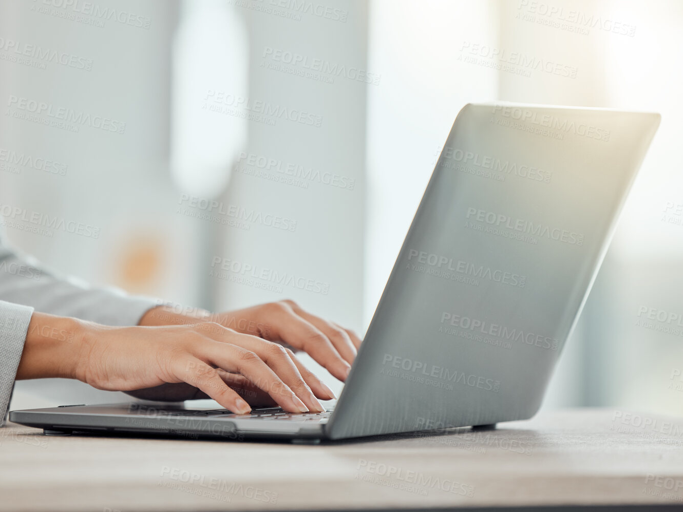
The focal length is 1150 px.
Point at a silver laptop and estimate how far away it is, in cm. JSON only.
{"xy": [454, 285], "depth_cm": 61.4}
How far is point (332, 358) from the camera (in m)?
0.825
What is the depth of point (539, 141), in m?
0.618
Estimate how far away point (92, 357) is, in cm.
73.5
